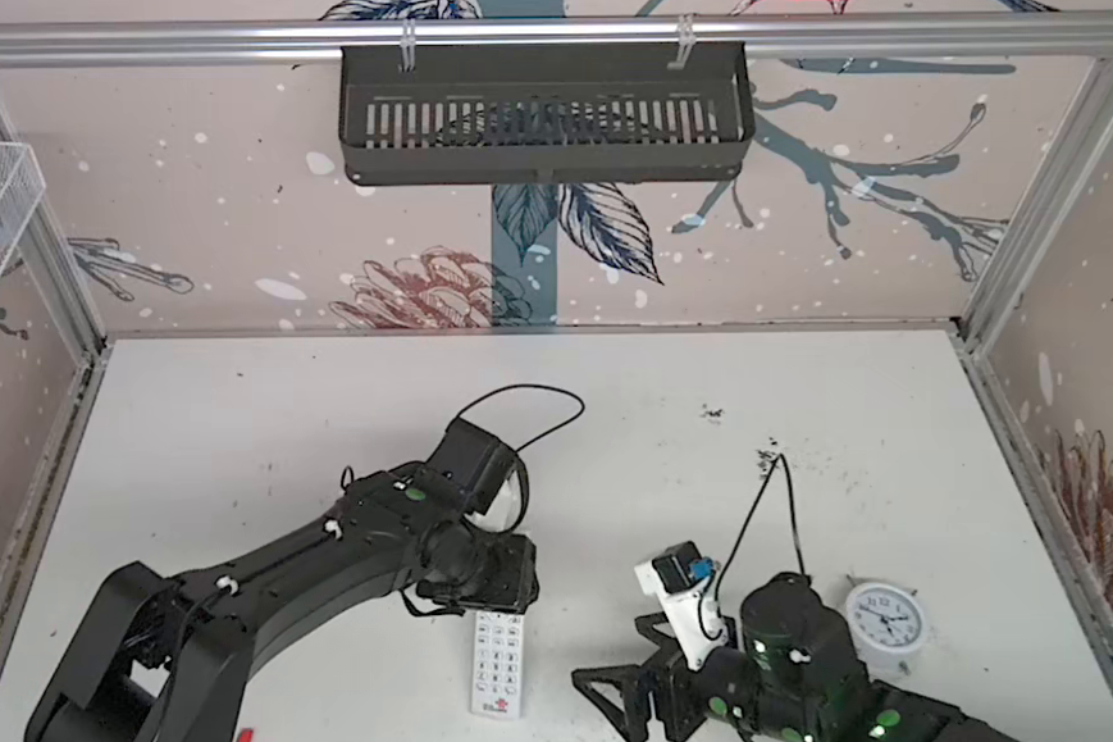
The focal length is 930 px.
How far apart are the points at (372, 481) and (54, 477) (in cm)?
67.4
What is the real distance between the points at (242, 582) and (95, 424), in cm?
73.6
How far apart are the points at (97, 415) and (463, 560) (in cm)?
64.3
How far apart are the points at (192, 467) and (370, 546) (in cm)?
56.9
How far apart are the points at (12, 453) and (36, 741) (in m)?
0.786
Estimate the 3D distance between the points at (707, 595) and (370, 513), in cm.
26.6
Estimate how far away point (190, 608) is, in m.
0.513
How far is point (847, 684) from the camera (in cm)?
64.3
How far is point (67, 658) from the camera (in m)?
0.504
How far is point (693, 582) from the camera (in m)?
0.722
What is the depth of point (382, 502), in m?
0.668
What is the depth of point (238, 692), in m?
0.501
